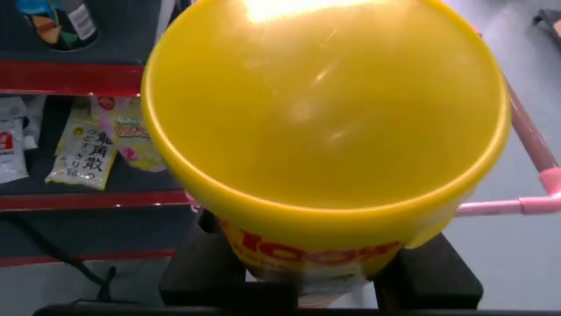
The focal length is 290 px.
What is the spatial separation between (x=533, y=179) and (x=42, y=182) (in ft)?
7.497

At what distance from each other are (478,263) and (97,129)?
5.542 ft

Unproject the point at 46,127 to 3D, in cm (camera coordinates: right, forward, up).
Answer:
(-60.5, 74.3, 7.6)

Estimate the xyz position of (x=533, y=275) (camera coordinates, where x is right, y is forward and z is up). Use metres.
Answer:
(1.261, 1.412, -0.585)

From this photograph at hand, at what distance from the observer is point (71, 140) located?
0.713 meters

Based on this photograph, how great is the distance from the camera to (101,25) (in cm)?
38.1

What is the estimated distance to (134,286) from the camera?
3.566 feet

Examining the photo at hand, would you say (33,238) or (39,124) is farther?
(33,238)

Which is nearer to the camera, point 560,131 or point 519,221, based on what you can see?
point 519,221

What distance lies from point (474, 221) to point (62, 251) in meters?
1.828

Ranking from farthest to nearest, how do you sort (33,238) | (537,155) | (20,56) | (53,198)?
(33,238), (53,198), (537,155), (20,56)

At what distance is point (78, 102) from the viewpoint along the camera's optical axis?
30.47 inches

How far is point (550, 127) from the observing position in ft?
6.344

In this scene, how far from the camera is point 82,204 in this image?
70.2 centimetres

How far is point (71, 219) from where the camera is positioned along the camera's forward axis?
1.024 meters

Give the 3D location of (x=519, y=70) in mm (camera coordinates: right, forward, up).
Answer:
(1827, 2162, 653)

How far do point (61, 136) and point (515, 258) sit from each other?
6.450 ft

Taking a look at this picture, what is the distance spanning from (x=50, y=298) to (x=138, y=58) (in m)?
1.088

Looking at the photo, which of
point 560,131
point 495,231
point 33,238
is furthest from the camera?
point 560,131

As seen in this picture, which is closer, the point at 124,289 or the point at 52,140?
the point at 52,140

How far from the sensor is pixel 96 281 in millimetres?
1034

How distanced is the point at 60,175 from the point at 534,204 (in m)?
0.936

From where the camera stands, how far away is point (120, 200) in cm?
71.6
